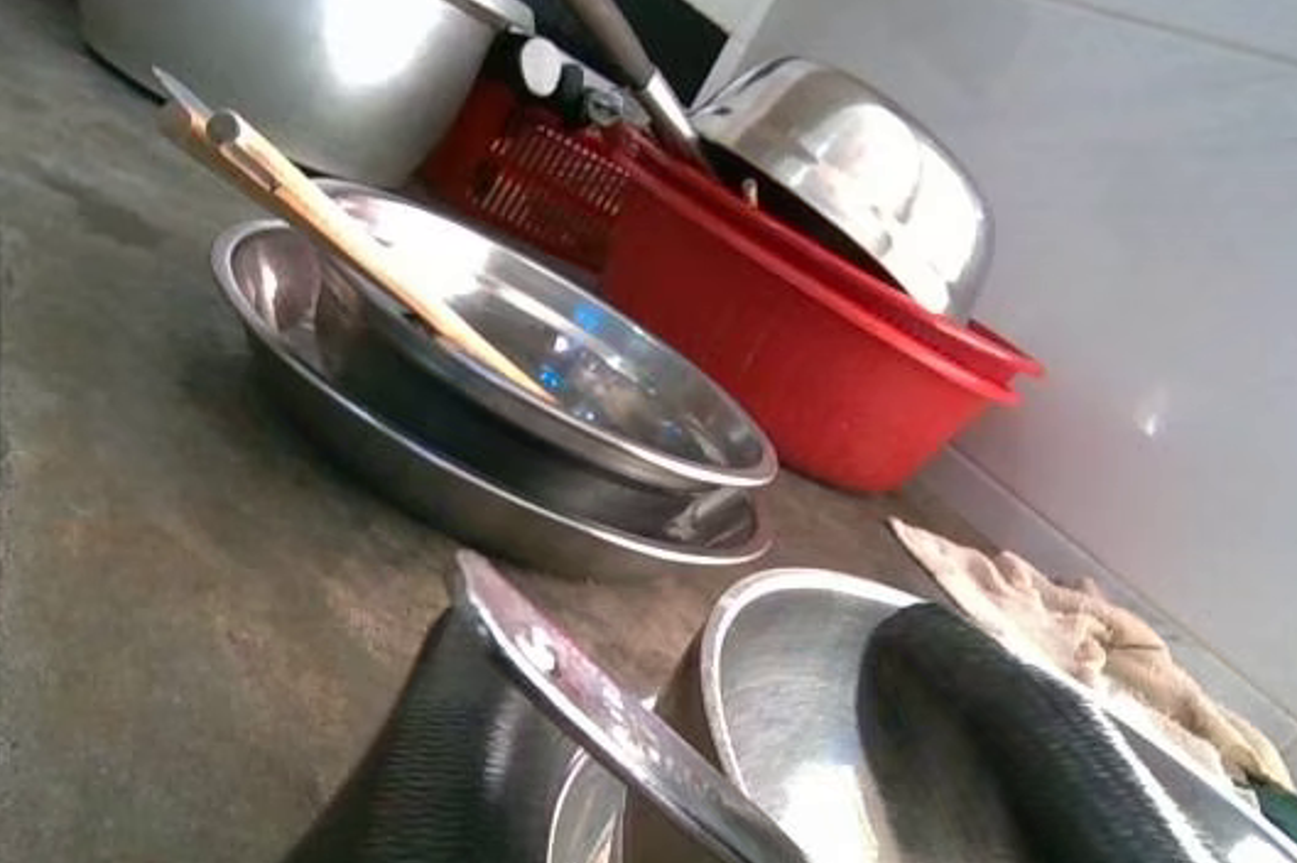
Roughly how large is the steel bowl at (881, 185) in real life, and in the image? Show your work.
True size ≈ 17.4 cm
Edges: (733, 82), (989, 260)
Apparent size = √((989 - 733)² + (260 - 82)²) = 312 px
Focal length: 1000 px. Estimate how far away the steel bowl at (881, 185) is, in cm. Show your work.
Depth = focal length × true size / apparent size = 1000 × 17.4 / 312 = 55.8 cm
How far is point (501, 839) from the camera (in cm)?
6.6
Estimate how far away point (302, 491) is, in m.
0.249
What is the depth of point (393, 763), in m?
0.069
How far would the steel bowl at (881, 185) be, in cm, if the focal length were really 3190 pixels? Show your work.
Depth = focal length × true size / apparent size = 3190 × 17.4 / 312 = 177.9 cm
